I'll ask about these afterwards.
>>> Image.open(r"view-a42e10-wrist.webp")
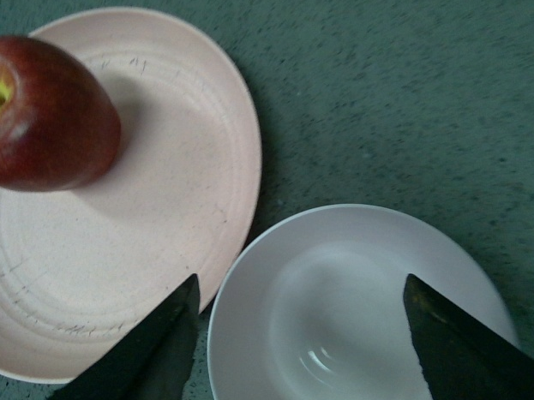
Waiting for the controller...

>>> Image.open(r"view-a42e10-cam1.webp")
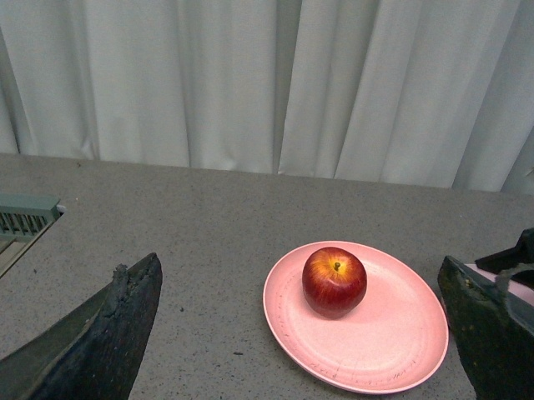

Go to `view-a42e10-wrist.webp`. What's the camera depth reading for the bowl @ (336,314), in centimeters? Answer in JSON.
{"estimate_cm": 17.6}
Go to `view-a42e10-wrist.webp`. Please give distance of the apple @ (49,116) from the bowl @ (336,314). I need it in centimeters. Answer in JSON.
{"estimate_cm": 17.2}
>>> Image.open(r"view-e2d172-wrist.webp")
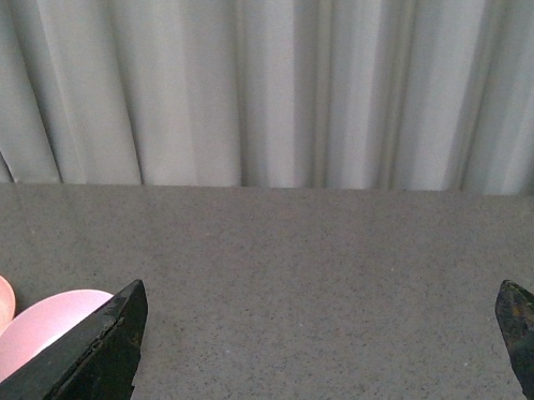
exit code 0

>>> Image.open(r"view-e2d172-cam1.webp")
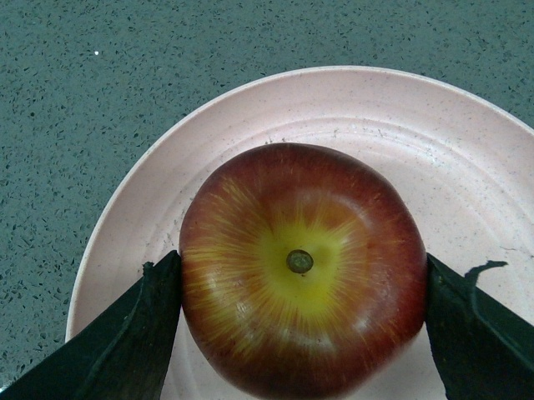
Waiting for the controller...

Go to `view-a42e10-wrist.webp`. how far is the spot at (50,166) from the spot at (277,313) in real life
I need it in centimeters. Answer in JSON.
{"estimate_cm": 13.8}
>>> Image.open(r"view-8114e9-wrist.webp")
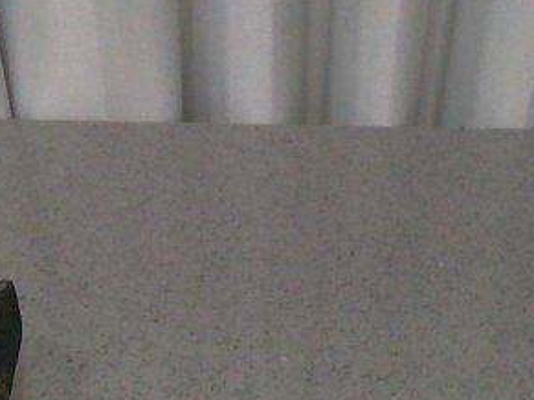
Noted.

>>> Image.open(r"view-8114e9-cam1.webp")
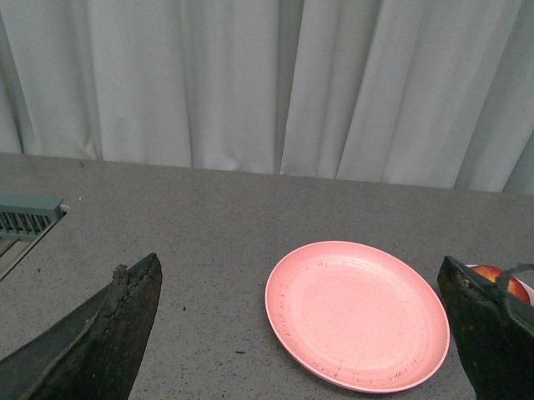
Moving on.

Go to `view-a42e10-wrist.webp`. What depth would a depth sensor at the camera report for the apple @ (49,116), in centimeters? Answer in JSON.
{"estimate_cm": 16.1}
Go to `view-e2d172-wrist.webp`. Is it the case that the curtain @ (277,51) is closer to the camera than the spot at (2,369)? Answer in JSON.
{"estimate": false}
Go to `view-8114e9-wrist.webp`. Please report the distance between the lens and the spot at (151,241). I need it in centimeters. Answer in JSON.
{"estimate_cm": 57.5}
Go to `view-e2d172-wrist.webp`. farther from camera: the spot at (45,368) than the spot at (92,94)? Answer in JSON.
{"estimate": false}
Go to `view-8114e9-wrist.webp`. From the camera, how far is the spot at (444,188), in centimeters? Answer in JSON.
{"estimate_cm": 64.4}
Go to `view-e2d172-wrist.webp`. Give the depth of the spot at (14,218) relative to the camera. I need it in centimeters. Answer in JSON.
{"estimate_cm": 66.7}
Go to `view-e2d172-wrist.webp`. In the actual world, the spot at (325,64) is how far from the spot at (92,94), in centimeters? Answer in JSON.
{"estimate_cm": 35.8}
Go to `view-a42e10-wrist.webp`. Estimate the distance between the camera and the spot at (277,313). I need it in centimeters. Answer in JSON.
{"estimate_cm": 18.1}
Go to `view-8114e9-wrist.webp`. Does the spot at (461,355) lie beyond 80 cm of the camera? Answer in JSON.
{"estimate": false}
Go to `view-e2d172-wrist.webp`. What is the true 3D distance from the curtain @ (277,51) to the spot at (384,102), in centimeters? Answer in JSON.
{"estimate_cm": 18.6}
